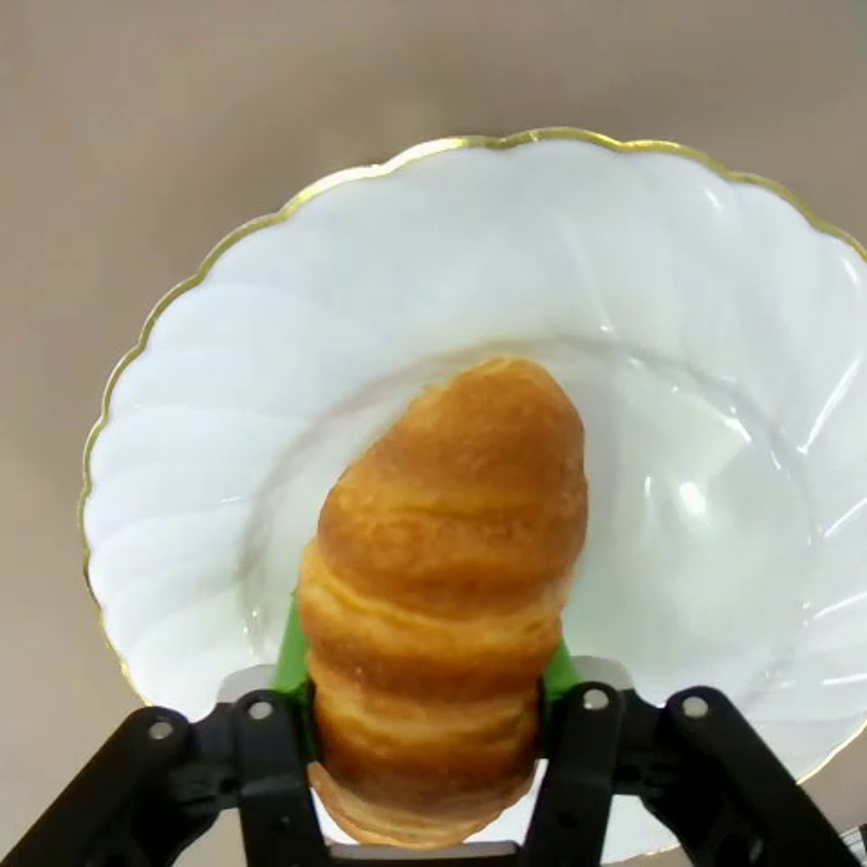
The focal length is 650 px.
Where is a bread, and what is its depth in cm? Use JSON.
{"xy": [447, 578], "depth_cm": 9.8}
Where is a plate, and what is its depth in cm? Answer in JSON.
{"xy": [752, 362], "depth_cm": 11.0}
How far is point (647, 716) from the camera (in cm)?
10.2
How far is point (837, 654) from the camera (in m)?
0.139
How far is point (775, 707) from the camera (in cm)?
15.1
